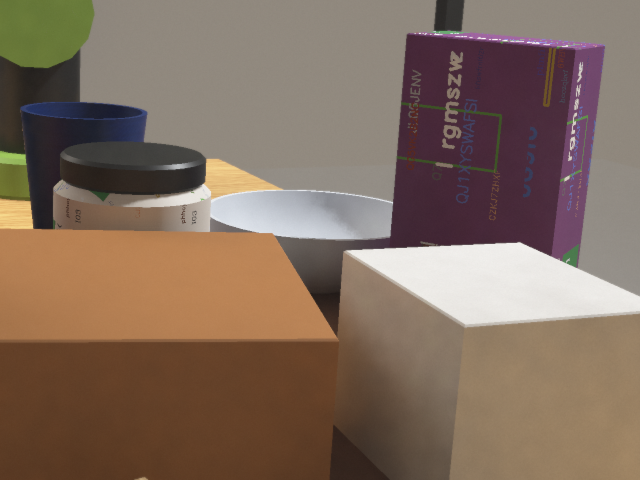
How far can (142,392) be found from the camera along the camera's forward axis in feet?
1.31

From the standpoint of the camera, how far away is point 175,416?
0.40m

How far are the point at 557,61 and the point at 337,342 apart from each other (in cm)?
24.1

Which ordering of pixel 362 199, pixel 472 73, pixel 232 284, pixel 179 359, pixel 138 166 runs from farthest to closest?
pixel 362 199 > pixel 472 73 > pixel 138 166 > pixel 232 284 > pixel 179 359

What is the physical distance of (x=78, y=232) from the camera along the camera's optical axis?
53.8cm

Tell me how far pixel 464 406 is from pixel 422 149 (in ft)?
0.79

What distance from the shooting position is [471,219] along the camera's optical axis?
0.61 m

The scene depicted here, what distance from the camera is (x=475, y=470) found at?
0.41 m

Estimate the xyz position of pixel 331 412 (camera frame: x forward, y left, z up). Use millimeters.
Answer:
(415, -4, -64)

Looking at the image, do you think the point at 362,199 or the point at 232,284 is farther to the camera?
the point at 362,199

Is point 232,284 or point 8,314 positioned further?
point 232,284

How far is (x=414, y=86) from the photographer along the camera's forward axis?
61.4cm

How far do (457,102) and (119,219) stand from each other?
0.634 ft

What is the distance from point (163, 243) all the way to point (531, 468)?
20.5 cm

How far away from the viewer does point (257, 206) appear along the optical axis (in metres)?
0.79

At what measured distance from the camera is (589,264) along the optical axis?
162.36 inches

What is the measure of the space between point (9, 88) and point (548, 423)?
25.34 inches

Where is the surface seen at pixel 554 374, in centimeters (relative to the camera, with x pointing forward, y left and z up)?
(41.8, -8.8, -5.1)

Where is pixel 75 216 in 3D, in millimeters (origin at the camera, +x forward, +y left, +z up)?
(559, 123, 12)

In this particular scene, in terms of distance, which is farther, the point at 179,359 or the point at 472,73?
the point at 472,73

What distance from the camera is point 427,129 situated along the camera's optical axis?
61.5 centimetres

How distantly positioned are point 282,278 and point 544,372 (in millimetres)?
125

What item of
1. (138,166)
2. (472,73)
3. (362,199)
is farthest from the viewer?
(362,199)
